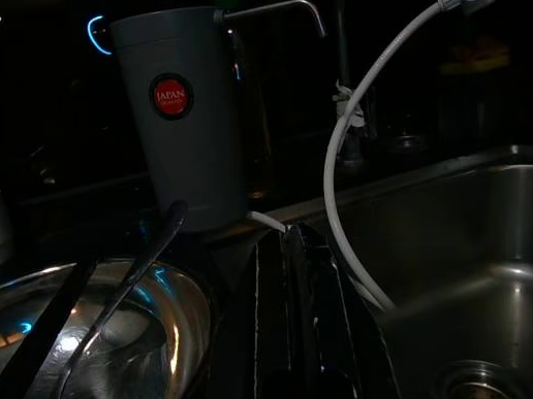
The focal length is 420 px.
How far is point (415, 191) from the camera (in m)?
0.591
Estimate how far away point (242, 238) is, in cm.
52.1
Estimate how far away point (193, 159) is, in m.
0.455
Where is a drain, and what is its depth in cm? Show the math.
Pixel: (479, 394)
Endpoints: (437, 396), (527, 396)
Apparent span = 527 − 437 = 90 px
Actual span ≈ 10.1 cm
Depth = focal length × actual span / apparent span = 420 × 10.1 / 90 = 47.1 cm
